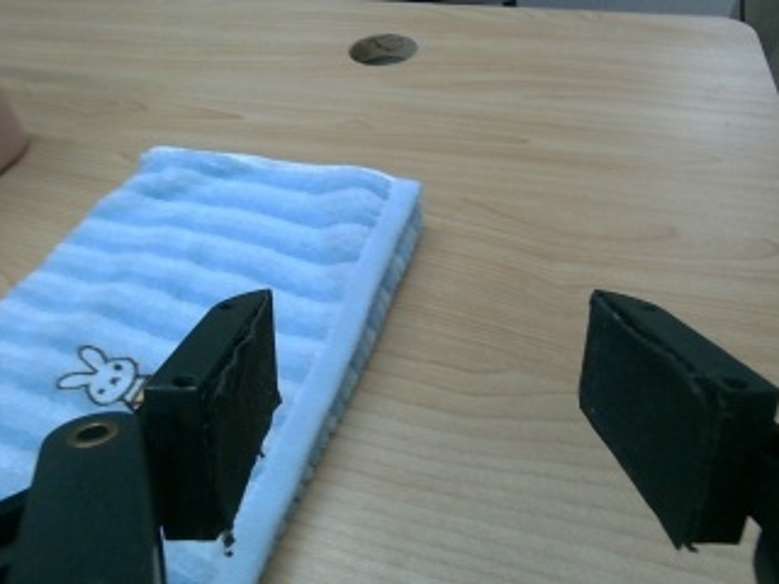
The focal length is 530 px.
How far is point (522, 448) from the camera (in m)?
0.177
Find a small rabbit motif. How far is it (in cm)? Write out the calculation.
Location: (113, 383)
Opposite edges: (95, 403), (110, 359)
Size in pixels = sqrt((110 - 95)^2 + (403 - 359)^2) = 46 px
Physical size ≈ 1.7 cm
Distance from the camera = focal length * physical size / size in pixels = 530 * 1.7 / 46 = 19.6 cm
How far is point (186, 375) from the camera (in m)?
0.071
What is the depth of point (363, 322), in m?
0.193
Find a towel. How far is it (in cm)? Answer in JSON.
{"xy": [225, 225], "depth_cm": 23.7}
